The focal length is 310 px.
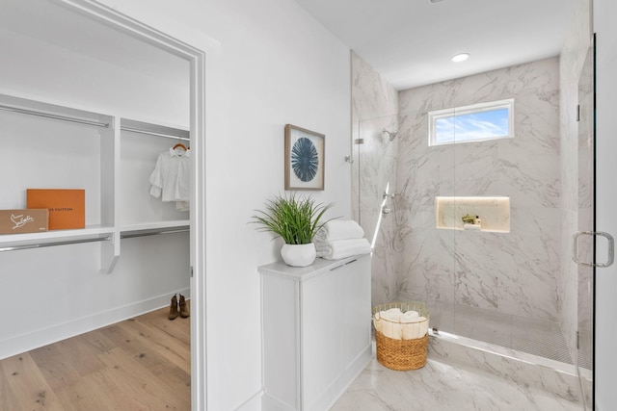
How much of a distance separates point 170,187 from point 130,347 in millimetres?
1448

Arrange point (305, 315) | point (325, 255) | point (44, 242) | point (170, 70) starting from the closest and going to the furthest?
point (305, 315) < point (325, 255) < point (44, 242) < point (170, 70)

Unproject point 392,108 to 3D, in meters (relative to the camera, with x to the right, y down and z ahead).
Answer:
(0.97, -1.12, 3.59)

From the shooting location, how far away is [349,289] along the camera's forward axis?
6.70 feet

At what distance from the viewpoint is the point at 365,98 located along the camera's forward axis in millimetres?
2957

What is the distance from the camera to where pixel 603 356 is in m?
1.13

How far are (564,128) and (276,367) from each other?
2.63m

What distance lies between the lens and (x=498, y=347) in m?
2.13

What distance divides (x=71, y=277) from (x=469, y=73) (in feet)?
13.8

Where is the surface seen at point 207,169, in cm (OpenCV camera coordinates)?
(-48, -17, 148)

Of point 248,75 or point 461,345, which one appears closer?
point 248,75

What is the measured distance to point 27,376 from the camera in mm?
2053

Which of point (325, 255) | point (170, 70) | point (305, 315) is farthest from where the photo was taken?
point (170, 70)

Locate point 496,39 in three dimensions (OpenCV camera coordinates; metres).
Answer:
(1.54, -1.35, 2.54)

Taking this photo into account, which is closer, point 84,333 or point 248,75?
point 248,75

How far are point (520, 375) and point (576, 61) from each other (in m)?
2.06

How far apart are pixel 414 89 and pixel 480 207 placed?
5.78 feet

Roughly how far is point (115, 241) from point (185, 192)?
767 millimetres

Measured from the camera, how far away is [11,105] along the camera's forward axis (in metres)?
2.18

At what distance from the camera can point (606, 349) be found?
3.57 feet

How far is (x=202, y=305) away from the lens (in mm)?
1475

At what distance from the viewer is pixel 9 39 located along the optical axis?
2.23 metres

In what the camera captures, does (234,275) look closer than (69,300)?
Yes
